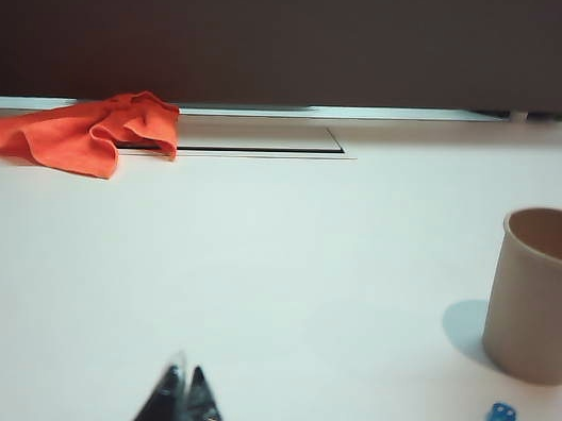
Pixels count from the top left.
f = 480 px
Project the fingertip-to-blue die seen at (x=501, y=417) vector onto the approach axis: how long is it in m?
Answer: Something like 0.109 m.
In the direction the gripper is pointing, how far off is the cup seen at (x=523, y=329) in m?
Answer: Something like 0.151 m.
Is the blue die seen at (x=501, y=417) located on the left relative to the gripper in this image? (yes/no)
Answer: No.
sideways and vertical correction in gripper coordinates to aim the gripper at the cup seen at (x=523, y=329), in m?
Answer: Move the gripper 0.182 m to the right and 0.132 m down.
